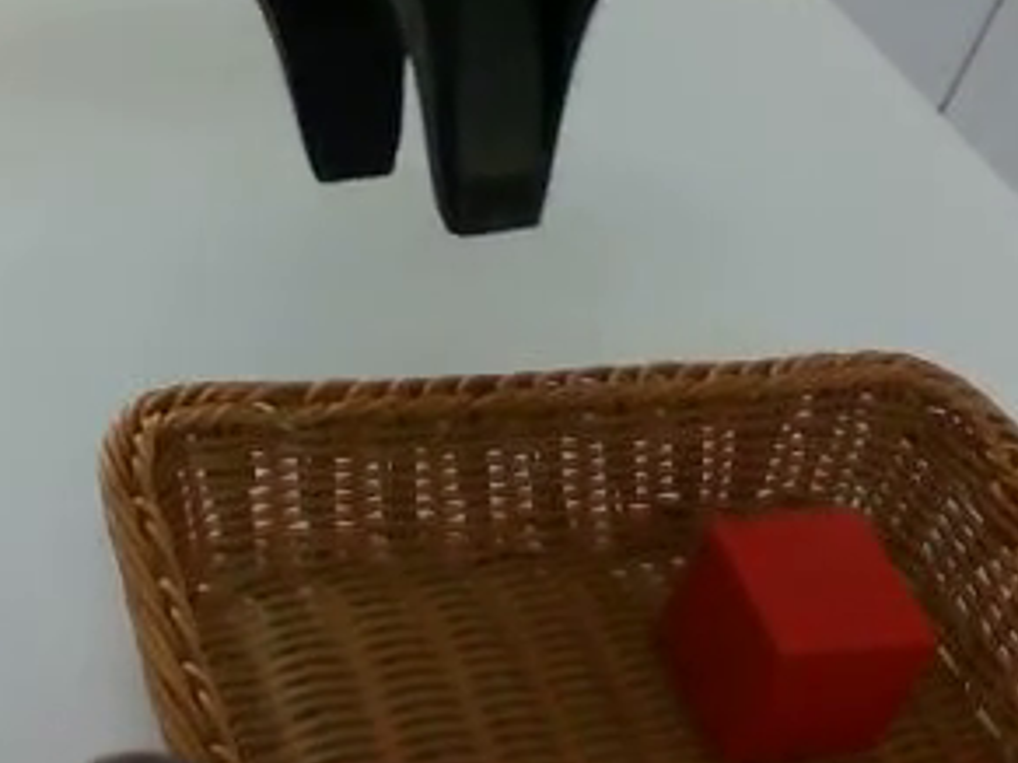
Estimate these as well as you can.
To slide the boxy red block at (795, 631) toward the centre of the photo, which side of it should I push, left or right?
Right
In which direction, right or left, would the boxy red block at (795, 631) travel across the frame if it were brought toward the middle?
Left
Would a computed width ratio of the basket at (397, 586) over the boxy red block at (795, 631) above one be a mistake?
No
